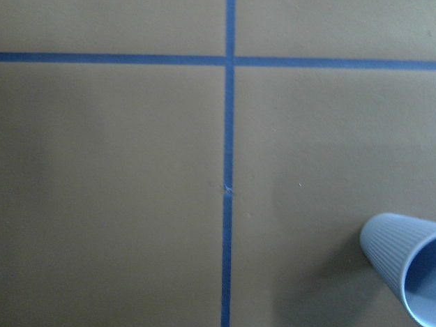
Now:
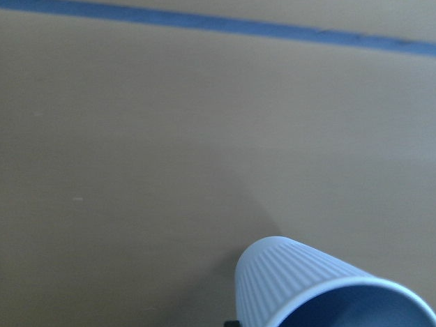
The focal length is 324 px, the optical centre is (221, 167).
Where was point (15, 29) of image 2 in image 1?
[275, 99]
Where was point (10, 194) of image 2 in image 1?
[265, 200]
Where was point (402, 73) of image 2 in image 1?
out of view
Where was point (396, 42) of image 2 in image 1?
out of view
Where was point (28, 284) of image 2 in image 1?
[272, 259]
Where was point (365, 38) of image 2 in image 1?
out of view
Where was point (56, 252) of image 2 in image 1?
[291, 237]
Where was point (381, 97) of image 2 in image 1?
out of view
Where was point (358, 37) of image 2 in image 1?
out of view
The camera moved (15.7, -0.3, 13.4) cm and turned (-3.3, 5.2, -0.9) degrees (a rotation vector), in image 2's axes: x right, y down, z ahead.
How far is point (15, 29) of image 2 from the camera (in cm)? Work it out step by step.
Same point in image 1: (275, 99)
Lens distortion: small
With the camera's turn undone = (275, 99) rotated by (3.3, -5.2, 0.9) degrees = (247, 81)
Parallax in x = 247 − 15 = 232 px
Pixels from centre = 247 − 221 = 26 px
Depth = (focal length × move right − pixels from centre × move ahead) ÷ parallax = (324 × 15.7 − 26 × 13.4) ÷ 232 = (5086.8 − 348.4) ÷ 232 = 4738.4 ÷ 232 = 20.4 cm
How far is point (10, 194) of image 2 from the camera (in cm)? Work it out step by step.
Same point in image 1: (265, 200)
Lens distortion: small
With the camera's turn undone = (265, 200) rotated by (3.3, -5.2, 0.9) degrees = (235, 181)
Parallax in x = 235 − 10 = 225 px
Pixels from centre = 235 − 221 = 14 px
Depth = (focal length × move right − pixels from centre × move ahead) ÷ parallax = (324 × 15.7 − 14 × 13.4) ÷ 225 = (5086.8 − 187.6) ÷ 225 = 4899.2 ÷ 225 = 21.8 cm
